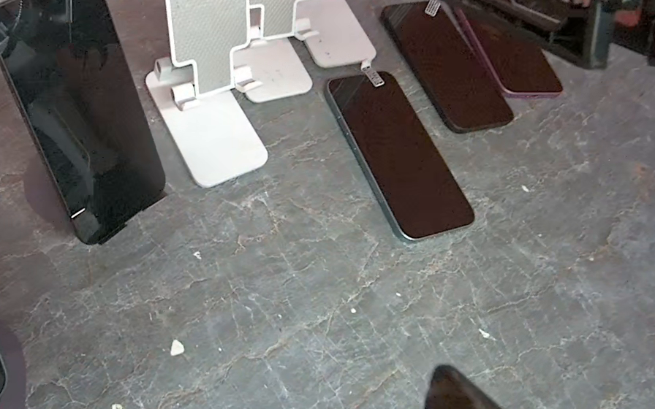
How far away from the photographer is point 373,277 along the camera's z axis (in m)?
0.396

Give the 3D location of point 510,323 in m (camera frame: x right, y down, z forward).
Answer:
(0.120, 0.074, 0.424)

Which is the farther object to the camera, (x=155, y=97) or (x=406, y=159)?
(x=406, y=159)

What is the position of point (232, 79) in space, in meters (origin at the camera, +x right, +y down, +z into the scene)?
(-0.072, -0.088, 0.364)

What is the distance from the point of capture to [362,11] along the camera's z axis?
0.530 metres

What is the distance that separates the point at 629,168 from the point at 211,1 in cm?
41.9

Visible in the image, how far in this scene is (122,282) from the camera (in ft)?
1.038

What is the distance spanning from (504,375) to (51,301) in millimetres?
306

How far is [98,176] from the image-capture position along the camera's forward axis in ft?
0.912

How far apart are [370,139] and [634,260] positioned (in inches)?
8.82

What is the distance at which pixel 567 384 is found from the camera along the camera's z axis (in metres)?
0.420

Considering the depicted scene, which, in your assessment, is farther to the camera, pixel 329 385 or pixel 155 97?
pixel 155 97

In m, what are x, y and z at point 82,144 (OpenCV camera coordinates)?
(-0.142, -0.031, 0.263)

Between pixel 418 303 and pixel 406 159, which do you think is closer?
pixel 418 303

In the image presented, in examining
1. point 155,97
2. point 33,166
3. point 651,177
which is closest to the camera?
point 33,166

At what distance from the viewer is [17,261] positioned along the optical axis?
29.2 centimetres

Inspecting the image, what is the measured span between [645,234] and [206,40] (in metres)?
0.401

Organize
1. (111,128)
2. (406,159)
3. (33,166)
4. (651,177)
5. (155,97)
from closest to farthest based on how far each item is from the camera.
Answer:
(111,128), (33,166), (155,97), (406,159), (651,177)

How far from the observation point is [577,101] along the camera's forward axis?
0.575m

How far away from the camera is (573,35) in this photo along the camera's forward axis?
0.717 ft

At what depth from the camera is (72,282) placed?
30.2 centimetres

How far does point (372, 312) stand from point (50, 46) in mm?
272

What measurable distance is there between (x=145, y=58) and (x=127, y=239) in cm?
16.2
